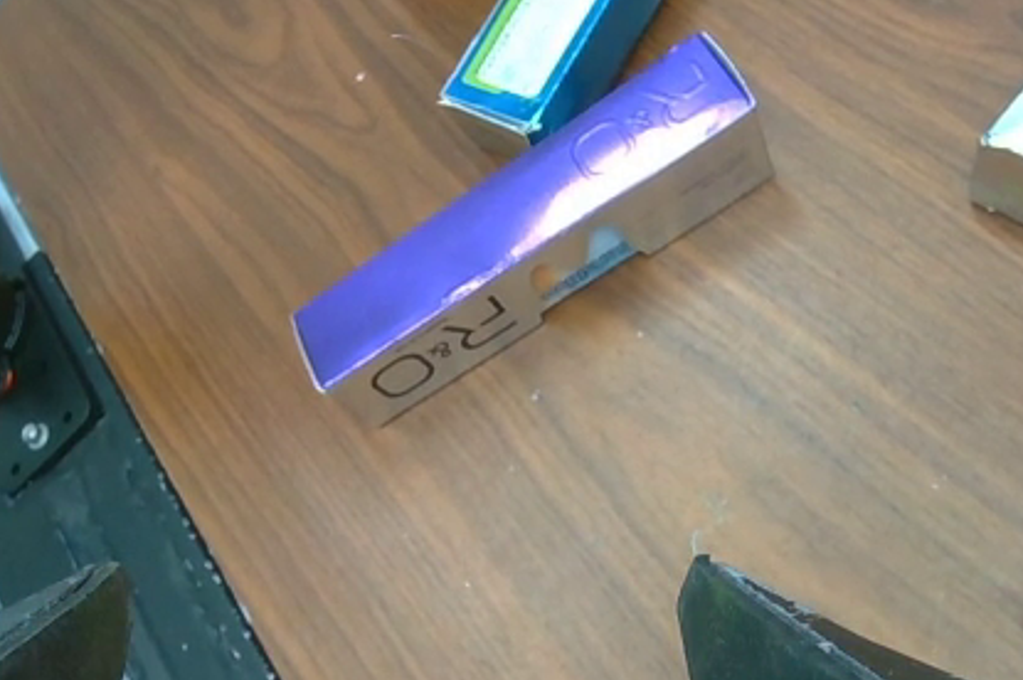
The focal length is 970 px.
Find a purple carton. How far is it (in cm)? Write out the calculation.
Pixel: (664, 153)
Edges: (315, 383), (750, 94)
Span in pixels = sqrt((750 - 315)^2 + (383 - 94)^2) = 522 px
Physical span: about 18.6 cm
Depth = focal length * physical span / span in pixels = 970 * 18.6 / 522 = 34.6 cm
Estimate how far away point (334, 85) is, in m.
0.486
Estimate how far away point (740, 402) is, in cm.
34.8
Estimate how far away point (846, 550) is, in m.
0.318
